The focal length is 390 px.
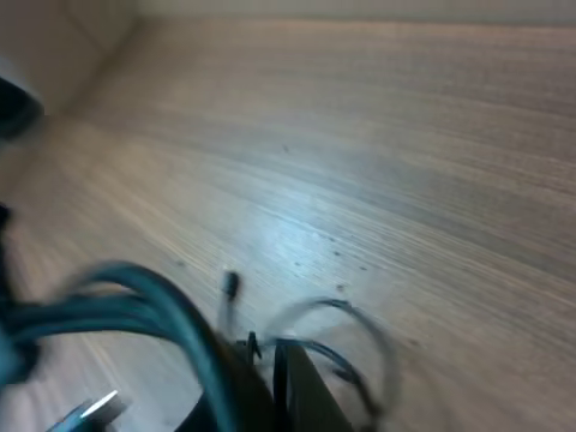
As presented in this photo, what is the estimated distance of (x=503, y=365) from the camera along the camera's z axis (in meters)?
0.269

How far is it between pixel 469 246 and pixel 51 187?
0.683 meters

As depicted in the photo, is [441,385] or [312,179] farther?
[312,179]

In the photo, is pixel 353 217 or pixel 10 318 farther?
pixel 353 217

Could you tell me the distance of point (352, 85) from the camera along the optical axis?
1.492 feet

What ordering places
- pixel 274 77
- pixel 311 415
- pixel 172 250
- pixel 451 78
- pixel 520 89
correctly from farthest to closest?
1. pixel 274 77
2. pixel 172 250
3. pixel 451 78
4. pixel 520 89
5. pixel 311 415

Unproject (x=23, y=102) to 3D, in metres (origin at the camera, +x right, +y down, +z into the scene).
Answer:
(-0.111, -0.048, 0.157)

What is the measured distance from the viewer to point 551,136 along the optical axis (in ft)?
1.068

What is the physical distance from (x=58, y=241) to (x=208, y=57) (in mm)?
382

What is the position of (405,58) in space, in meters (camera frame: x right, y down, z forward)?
(0.130, -0.176, 0.438)

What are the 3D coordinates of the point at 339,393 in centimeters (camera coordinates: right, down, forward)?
(4.0, 13.9, 30.8)

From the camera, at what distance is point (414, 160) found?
373 mm

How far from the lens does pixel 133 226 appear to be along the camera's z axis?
0.520m

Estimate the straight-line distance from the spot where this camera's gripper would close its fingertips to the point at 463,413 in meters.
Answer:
0.233

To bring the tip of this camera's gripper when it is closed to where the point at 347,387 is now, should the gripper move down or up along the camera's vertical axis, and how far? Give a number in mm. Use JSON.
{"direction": "down", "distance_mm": 99}

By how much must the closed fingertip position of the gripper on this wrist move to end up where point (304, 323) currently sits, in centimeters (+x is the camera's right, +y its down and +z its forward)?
(1.8, 6.1, 25.3)

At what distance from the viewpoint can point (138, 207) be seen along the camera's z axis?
0.536 meters

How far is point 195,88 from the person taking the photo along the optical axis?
2.004ft

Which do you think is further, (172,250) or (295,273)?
(172,250)

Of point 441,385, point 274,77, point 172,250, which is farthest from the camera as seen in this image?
point 274,77

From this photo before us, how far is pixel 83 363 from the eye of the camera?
0.447 m

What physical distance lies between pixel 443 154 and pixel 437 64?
115 millimetres

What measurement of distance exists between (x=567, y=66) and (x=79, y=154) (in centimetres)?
70.8

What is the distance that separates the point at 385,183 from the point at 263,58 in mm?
301

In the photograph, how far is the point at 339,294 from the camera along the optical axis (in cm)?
34.5

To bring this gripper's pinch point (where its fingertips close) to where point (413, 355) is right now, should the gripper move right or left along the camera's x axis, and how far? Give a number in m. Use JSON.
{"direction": "right", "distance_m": 0.098}

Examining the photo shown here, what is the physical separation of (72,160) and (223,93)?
0.334m
